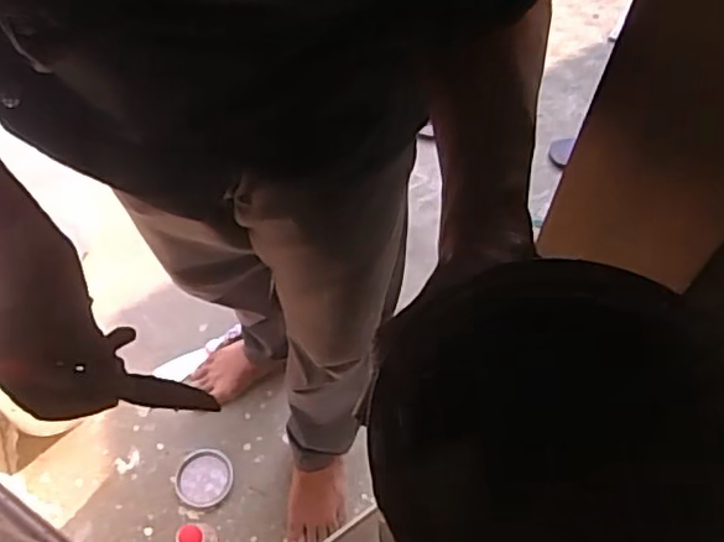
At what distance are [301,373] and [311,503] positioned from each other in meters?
0.299

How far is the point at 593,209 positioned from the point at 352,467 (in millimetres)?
834

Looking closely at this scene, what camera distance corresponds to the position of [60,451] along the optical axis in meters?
1.168

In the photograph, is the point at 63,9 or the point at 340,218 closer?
the point at 63,9

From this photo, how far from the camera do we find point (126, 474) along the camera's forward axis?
1.159 metres

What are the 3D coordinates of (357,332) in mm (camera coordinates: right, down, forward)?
(-6, 66, 757)

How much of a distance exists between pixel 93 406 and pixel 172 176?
17.2 cm

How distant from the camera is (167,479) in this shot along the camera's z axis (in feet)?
3.800

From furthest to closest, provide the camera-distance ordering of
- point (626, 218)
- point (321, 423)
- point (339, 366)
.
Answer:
1. point (321, 423)
2. point (339, 366)
3. point (626, 218)

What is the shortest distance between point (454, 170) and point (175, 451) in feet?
3.219

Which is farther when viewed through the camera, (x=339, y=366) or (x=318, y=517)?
(x=318, y=517)

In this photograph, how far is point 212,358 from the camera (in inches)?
49.92

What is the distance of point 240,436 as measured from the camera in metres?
1.203

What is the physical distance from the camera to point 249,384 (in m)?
1.238

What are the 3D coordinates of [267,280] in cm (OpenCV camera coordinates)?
(-13.7, 1.3, 100.9)

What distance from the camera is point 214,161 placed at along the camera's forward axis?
0.491 meters

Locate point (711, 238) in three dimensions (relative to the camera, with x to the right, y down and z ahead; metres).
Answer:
(0.155, -0.015, 0.319)

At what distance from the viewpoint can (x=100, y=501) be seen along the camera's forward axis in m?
1.136

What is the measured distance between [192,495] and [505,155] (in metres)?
0.970

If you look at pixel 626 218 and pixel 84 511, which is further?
pixel 84 511

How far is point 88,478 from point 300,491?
35.4 cm

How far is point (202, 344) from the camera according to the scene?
1297 millimetres

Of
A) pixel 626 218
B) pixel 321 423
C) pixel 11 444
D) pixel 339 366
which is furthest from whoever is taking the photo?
pixel 11 444
